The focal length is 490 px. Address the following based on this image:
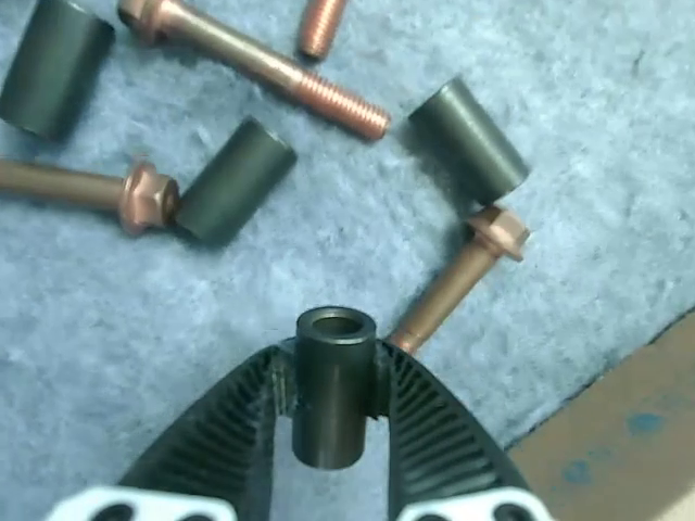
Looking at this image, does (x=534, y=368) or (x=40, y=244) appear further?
(x=534, y=368)

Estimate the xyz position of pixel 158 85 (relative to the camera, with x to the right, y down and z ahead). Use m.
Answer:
(-0.056, -0.049, 0.136)

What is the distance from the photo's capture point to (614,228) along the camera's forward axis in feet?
0.511

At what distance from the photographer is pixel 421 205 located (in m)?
0.148

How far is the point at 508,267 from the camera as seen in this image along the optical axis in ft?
0.502

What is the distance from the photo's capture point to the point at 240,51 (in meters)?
0.129

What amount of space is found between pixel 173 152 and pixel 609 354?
0.149 m

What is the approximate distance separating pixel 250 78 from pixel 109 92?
0.039m

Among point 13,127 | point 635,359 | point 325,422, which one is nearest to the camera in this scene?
point 325,422

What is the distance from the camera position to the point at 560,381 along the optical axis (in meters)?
0.159

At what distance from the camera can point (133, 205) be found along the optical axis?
0.414ft

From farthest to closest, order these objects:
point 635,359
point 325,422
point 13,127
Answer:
point 635,359 > point 13,127 > point 325,422

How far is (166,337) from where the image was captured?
143 mm

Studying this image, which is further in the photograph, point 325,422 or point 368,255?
point 368,255

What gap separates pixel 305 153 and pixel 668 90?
0.115 m

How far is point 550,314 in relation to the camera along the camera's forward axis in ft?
0.513

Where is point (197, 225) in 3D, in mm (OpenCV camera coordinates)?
(-42, -9, 127)

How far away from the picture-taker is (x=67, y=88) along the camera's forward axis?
0.401ft

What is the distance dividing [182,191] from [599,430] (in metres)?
0.136

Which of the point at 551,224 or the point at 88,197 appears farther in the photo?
the point at 551,224

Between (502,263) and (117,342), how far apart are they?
117 mm

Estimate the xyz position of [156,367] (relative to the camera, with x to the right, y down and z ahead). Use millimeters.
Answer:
(-59, 31, 143)

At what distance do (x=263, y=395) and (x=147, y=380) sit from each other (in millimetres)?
60
